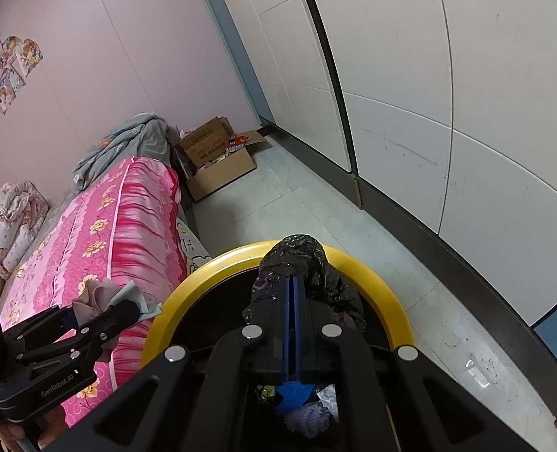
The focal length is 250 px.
<question>How far is the point at <118, 295> from where the picture was taken?
(A) 14.6 cm (B) 10.1 cm (C) 4.8 cm (D) 7.0 cm</question>
<answer>A</answer>
<question>At what distance from the camera does the point at <140, 336> appear?
(A) 12.9 cm (B) 6.2 cm (C) 55.2 cm (D) 26.6 cm</question>
<answer>D</answer>
<question>Which has the lower depth value, the crumpled black plastic bag at <301, 264> or the point at <186, 116>?
(A) the point at <186, 116> (B) the crumpled black plastic bag at <301, 264></question>
<answer>B</answer>
<question>Tell me which of the point at <219, 387> and the point at <237, 187> sits nearer to the lens.
(A) the point at <219, 387> (B) the point at <237, 187></question>
<answer>A</answer>
